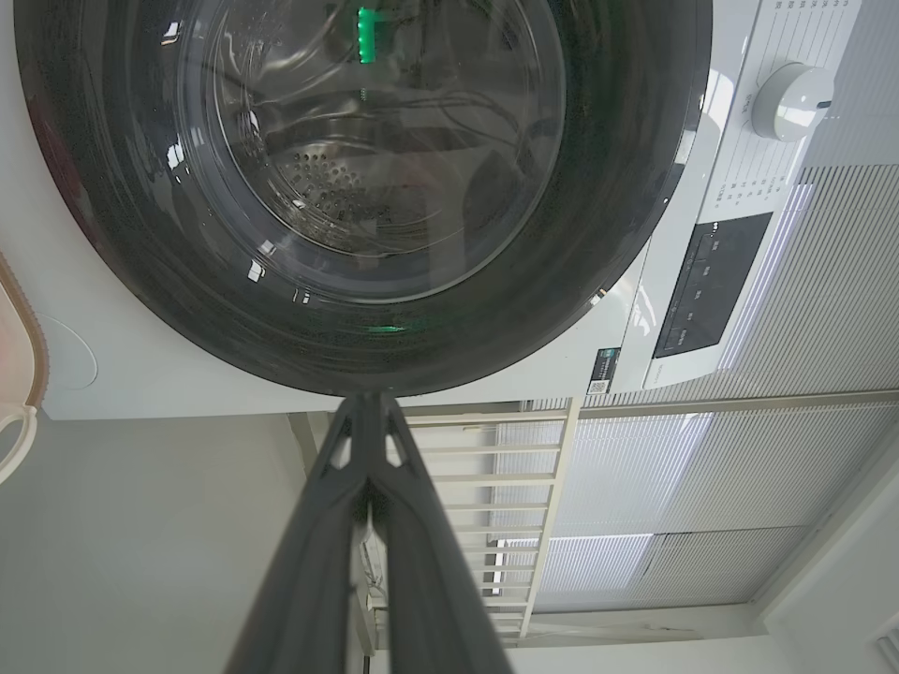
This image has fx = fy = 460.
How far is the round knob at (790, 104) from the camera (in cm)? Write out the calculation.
Actual size ≈ 5.1 cm
Edges: (782, 140), (800, 63)
Size in the image = √((800 − 782)² + (140 − 63)²) = 79 px
Depth = focal length × actual size ÷ size in the image = 460 × 5.1 ÷ 79 = 29.7 cm
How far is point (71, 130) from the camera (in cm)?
33.2
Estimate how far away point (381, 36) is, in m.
0.321
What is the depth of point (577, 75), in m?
0.312
